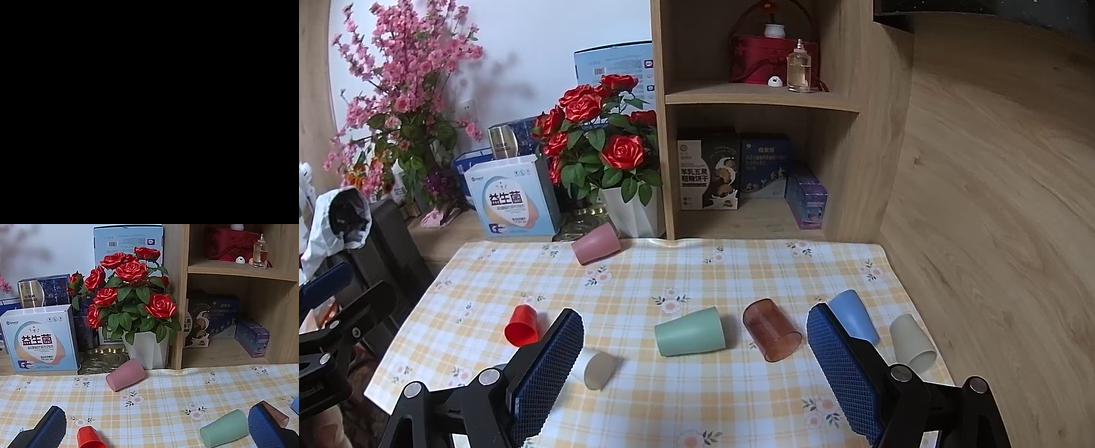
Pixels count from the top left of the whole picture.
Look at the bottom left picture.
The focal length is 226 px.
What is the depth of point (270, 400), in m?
0.624
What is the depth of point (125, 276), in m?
0.525
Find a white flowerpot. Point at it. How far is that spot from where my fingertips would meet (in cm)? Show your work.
Where the fingertips would meet: at (155, 400), depth ≈ 13.1 cm
White flowerpot: at (148, 351), depth ≈ 71.5 cm
Ahead = object depth - fingertip depth = 71.5 - 13.1 = 58.4 cm
Right of the fingertips ≈ -2.2 cm
Down from the fingertips ≈ -0.3 cm
Total distance = √(ahead² + right² + down²) = √(58.4² + (-2.2)² + (-0.3)²) = 58.4 cm
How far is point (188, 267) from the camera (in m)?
0.597
